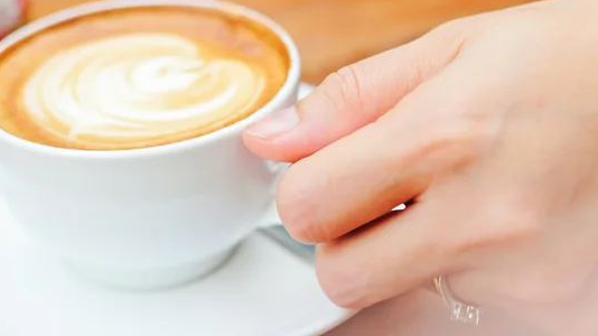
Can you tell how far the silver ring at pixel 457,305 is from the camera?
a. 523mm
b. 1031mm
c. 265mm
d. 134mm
c
